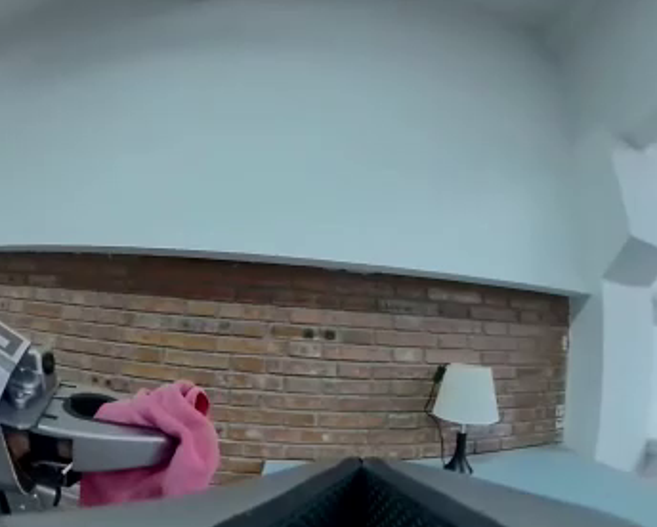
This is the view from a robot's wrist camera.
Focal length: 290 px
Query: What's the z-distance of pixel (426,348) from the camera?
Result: 94.2 cm or so.
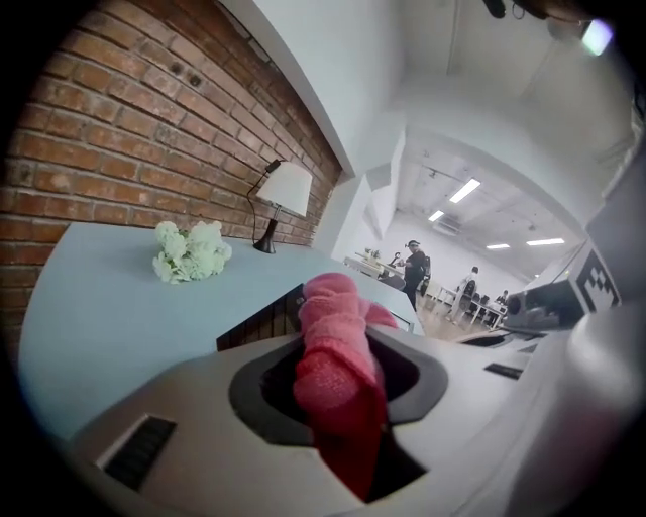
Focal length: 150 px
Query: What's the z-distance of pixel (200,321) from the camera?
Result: 16.0 cm or so.
